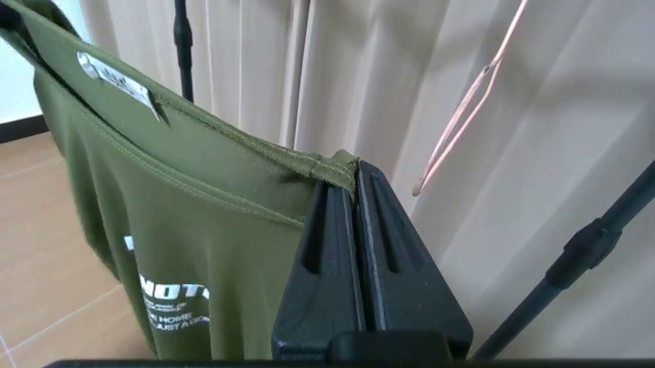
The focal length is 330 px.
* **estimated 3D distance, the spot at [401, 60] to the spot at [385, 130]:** 139 mm.
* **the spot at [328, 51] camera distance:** 657 mm.
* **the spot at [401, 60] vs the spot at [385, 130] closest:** The spot at [401, 60].
